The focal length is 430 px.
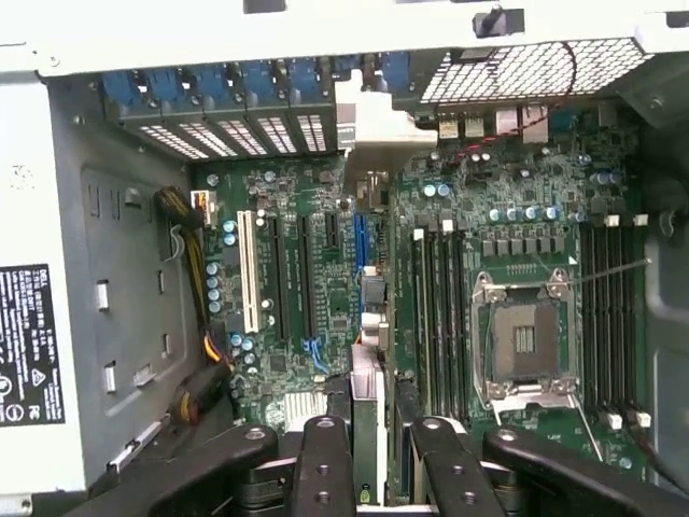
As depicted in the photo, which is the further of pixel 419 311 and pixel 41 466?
pixel 419 311

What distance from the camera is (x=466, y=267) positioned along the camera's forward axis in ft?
1.01

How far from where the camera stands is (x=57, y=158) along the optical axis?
16.6cm

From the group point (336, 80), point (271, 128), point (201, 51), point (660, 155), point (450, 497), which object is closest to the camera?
point (450, 497)

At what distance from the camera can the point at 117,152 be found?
210 millimetres

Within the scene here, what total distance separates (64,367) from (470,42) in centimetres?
20.1

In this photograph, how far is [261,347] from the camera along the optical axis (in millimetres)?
309

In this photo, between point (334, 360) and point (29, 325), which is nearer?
point (29, 325)

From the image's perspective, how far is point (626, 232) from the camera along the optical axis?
0.30 meters

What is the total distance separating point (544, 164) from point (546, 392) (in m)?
0.17

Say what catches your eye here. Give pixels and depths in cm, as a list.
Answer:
- motherboard (291,357): 31.0 cm

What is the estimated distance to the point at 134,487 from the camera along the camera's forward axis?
0.08 m

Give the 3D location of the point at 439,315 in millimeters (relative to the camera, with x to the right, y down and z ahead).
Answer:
(70, 37, 307)

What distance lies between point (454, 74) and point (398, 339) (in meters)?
0.18

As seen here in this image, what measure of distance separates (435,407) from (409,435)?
21.5 centimetres

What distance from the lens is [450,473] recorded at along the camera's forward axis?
0.272 ft

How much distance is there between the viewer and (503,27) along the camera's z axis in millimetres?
156

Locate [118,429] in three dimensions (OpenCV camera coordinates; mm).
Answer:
(-105, 78, 197)
